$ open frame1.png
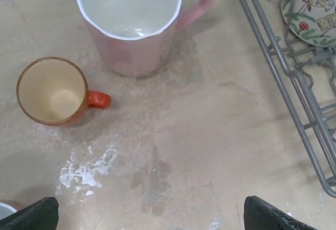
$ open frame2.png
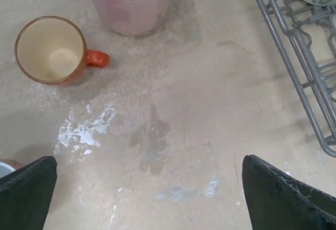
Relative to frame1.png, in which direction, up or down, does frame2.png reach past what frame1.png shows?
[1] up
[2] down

2

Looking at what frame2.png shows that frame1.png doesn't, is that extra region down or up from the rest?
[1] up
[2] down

2

